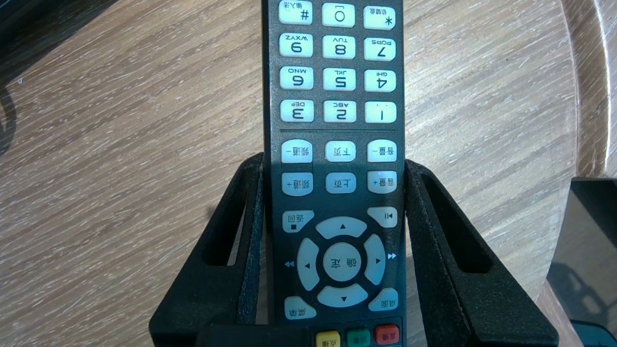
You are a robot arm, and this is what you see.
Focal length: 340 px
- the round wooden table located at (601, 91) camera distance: 14.1 centimeters.
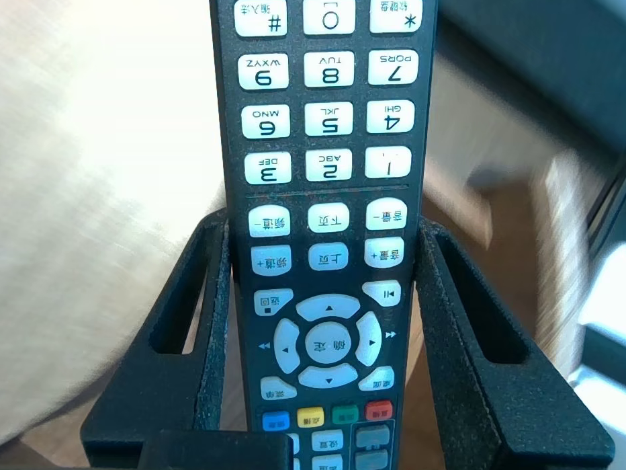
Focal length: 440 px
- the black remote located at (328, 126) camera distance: 9.1 centimeters.
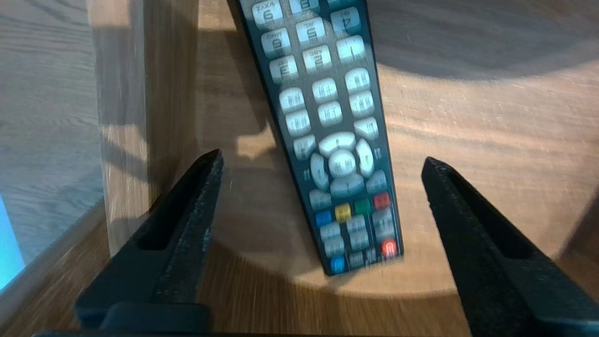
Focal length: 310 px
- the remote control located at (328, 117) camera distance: 14.1 centimeters.
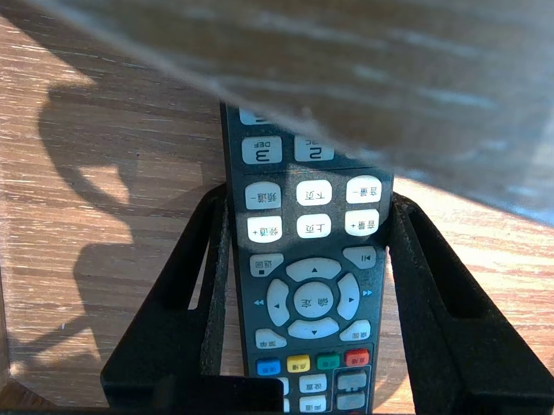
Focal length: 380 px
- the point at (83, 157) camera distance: 12.0 centimeters.
